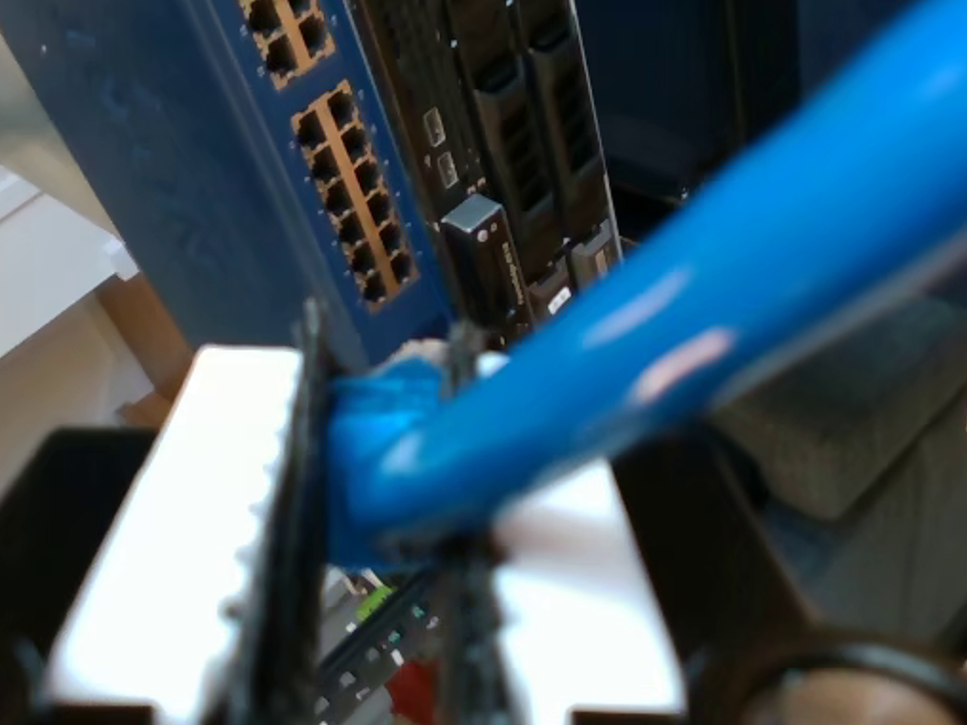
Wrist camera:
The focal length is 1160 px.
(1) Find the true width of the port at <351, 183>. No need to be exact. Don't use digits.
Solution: twenty-three millimetres
